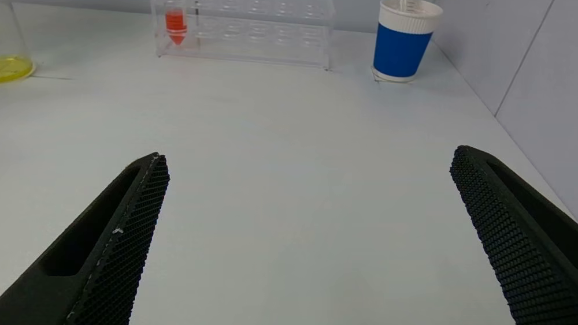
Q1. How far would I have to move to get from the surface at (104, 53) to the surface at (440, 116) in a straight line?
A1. approx 17.4 inches

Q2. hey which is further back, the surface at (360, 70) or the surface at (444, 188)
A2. It would be the surface at (360, 70).

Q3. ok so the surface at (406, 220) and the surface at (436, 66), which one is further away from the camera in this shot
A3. Looks like the surface at (436, 66).

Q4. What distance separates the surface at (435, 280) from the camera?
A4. That's 10.2 inches.

